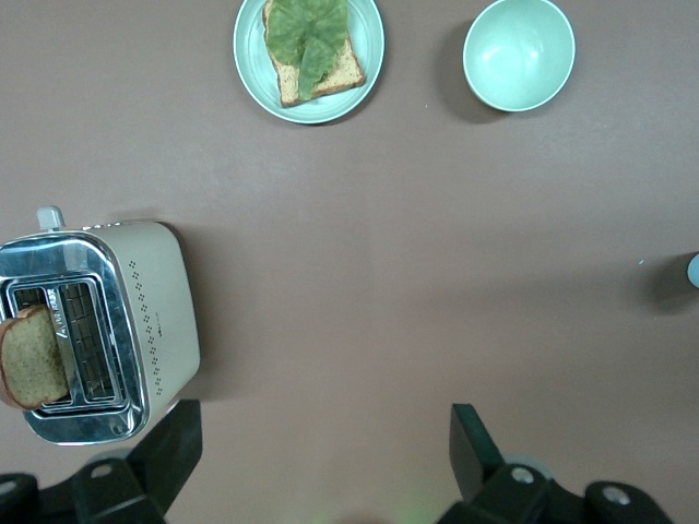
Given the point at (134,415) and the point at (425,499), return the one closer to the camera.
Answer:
The point at (134,415).
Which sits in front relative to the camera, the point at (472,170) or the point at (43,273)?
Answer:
The point at (43,273).
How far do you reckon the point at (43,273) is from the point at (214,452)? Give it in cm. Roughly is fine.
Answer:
39cm.
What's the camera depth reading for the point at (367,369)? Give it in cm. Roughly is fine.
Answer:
65cm.
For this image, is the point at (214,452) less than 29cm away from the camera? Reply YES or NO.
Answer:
NO.
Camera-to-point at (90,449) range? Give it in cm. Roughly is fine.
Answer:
69cm.
